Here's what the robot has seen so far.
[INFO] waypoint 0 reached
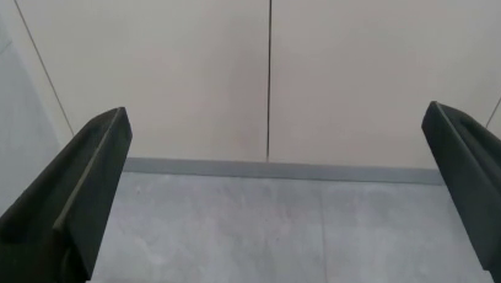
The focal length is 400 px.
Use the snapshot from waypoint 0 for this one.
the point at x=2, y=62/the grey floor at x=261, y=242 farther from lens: The grey floor at x=261, y=242
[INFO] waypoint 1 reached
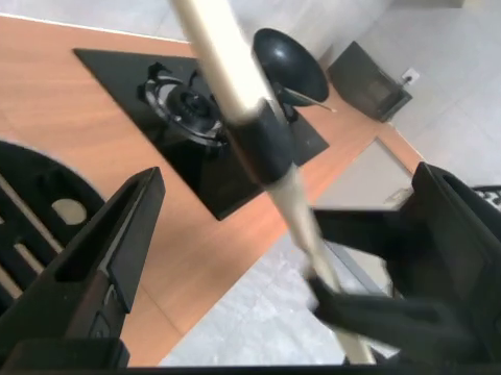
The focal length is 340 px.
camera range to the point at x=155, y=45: 832 millimeters
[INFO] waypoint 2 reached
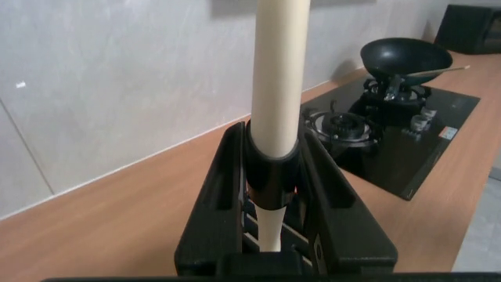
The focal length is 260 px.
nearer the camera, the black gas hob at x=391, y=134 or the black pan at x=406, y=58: The black gas hob
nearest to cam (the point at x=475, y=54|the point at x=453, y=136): The point at x=453, y=136
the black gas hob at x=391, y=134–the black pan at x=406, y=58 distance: 407 millimeters
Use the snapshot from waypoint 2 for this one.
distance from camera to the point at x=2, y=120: 432 millimeters
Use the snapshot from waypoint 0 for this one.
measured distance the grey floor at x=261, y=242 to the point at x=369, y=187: 308 millimeters
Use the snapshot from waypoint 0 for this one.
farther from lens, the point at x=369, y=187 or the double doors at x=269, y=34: The point at x=369, y=187
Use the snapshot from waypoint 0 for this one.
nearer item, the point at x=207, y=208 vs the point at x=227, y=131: The point at x=227, y=131
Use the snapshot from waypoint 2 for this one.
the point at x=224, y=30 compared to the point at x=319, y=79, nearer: The point at x=224, y=30
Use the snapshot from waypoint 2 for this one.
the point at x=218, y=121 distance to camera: 802 millimeters
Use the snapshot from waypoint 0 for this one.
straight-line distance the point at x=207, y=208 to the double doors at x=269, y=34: 470 millimeters
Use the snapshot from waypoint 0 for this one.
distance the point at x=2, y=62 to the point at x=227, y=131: 422 millimeters
